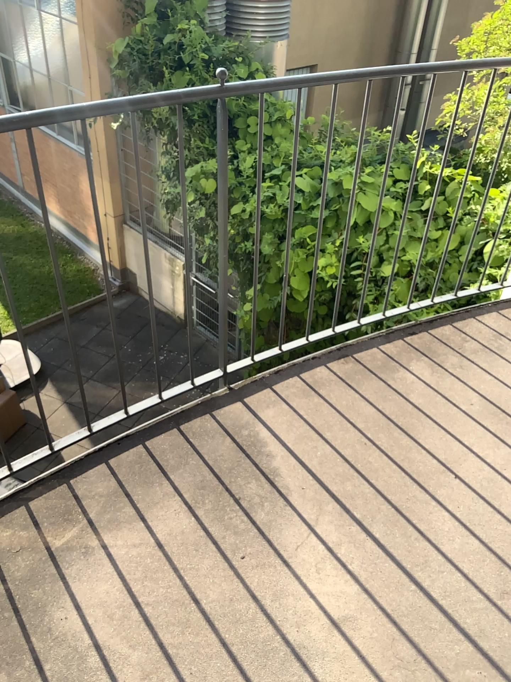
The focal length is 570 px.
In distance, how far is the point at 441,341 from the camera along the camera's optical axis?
234cm

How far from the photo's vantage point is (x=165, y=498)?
1.68 meters

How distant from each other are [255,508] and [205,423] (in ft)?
1.24

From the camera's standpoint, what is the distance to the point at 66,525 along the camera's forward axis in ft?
5.24

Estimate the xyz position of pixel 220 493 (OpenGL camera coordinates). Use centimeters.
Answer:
(-11, -46, -171)

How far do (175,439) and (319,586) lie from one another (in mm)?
649

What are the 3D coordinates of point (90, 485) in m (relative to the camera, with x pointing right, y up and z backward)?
(-0.50, -0.44, -1.71)

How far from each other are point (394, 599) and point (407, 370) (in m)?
0.94

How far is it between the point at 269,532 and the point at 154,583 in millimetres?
340

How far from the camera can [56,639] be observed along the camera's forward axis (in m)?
1.35

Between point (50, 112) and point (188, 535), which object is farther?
point (188, 535)

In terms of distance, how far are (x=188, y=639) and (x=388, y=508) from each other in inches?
26.9

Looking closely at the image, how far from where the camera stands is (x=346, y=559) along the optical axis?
1562mm

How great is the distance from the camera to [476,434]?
195cm

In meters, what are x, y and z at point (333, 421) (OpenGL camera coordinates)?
(0.26, -0.28, -1.98)

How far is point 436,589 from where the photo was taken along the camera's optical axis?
4.95 ft

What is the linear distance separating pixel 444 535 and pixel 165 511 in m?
0.81

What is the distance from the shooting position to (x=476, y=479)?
5.92 ft

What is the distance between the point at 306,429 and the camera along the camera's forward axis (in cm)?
194
